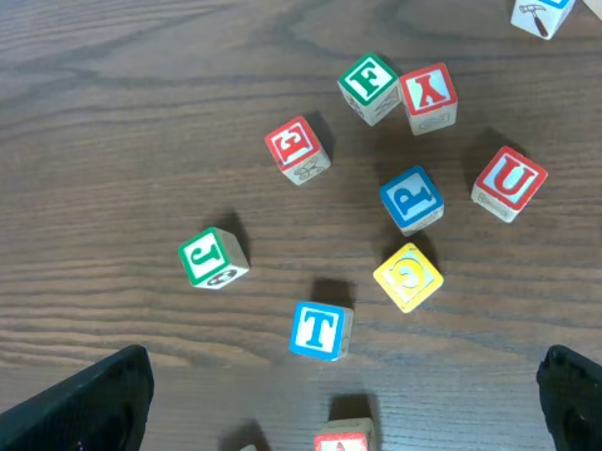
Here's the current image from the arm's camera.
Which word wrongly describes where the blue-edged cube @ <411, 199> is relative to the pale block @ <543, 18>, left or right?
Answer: right
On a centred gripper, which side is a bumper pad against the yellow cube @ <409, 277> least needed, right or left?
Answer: left
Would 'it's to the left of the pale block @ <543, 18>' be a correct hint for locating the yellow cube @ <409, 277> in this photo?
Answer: yes
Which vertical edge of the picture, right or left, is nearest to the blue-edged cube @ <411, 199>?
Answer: right
